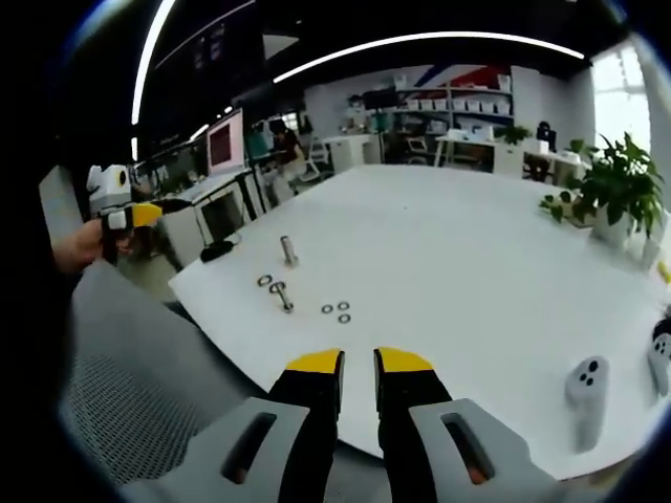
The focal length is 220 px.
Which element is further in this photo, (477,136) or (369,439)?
(477,136)

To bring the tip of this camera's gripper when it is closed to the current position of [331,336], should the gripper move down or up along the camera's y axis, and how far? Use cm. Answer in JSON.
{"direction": "down", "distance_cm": 7.1}

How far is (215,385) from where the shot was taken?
233 mm

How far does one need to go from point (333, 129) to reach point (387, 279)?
615.9 centimetres

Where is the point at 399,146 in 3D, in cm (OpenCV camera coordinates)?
(99.8, -215.2, 414.5)

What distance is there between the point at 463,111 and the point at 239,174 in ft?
16.72

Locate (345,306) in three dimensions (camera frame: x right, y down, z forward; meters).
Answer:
(-0.010, 0.092, 0.352)

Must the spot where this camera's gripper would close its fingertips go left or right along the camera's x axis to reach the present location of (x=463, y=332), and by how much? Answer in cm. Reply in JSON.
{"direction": "right", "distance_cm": 14.8}

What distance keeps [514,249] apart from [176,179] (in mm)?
3790

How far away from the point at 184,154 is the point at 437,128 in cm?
614.5

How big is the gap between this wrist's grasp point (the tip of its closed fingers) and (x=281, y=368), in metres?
0.20

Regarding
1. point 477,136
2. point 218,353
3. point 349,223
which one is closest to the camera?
point 218,353

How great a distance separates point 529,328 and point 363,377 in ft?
0.85

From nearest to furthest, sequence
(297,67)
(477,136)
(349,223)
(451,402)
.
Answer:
(451,402), (349,223), (477,136), (297,67)

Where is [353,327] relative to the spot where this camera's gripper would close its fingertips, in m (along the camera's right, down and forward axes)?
(-0.008, 0.060, 0.186)

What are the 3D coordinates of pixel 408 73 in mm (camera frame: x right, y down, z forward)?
(1403, -4373, 4051)

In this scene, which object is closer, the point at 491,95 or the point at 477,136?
the point at 477,136

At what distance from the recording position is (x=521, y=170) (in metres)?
2.04

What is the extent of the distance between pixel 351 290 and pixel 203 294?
1.134 ft

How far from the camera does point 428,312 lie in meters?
0.31

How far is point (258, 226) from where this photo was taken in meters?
0.70

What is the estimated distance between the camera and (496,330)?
0.840 ft

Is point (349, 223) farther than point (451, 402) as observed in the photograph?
Yes

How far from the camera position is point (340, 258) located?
474mm

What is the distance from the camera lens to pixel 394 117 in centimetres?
474.6

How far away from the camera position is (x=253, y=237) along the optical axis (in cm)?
63.4

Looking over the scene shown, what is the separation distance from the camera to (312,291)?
394 mm
